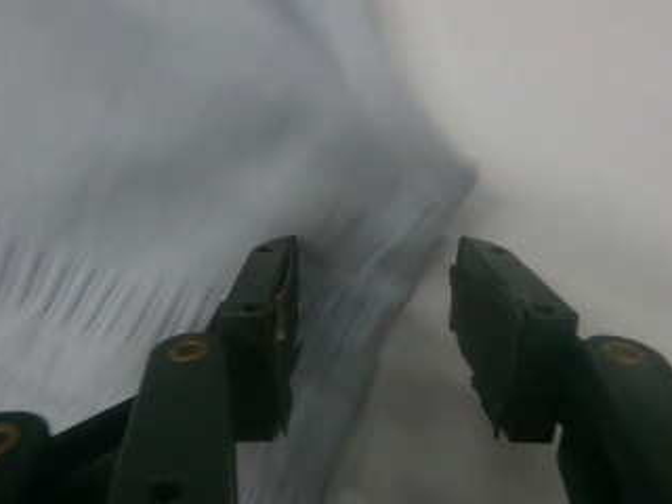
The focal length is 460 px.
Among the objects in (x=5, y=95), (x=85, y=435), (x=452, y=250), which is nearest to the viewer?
(x=85, y=435)

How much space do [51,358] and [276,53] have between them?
10.6cm

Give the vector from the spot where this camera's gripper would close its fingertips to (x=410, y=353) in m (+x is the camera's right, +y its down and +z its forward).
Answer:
(0.009, 0.016, -0.012)

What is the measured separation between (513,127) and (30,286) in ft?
0.472

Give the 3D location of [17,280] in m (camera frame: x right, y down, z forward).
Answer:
(-0.088, 0.008, 0.125)

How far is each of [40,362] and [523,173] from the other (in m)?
0.138

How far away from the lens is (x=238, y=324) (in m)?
0.074

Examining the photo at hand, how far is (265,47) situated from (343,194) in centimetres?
5.9

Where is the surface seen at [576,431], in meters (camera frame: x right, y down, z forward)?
(0.036, 0.027, 0.068)

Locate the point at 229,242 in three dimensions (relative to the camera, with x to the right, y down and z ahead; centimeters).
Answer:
(-2.9, -0.3, 12.4)

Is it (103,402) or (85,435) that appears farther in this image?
(103,402)

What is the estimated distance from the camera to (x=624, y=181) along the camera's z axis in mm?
125

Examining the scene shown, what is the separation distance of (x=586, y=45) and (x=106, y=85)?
0.153 meters

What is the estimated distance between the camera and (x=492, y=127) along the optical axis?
0.133 meters

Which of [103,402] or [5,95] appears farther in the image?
[5,95]

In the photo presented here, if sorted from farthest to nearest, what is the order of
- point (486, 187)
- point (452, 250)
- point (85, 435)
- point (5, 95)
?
point (5, 95)
point (486, 187)
point (452, 250)
point (85, 435)

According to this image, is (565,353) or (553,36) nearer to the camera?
(565,353)

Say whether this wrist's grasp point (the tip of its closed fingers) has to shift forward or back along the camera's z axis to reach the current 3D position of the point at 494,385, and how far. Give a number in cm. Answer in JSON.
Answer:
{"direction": "back", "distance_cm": 3.3}

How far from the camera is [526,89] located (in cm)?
13.7

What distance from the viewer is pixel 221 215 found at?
0.128 meters

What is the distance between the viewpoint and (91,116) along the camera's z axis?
14.1 cm

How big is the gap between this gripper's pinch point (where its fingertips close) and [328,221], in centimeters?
1.7

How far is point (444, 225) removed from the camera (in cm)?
10.6

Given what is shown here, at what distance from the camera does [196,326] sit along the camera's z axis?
0.116 meters

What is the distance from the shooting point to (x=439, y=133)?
130mm

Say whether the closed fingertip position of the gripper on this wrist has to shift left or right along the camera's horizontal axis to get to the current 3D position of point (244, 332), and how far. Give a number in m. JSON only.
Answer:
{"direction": "left", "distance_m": 0.022}

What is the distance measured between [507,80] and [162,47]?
11.0 cm
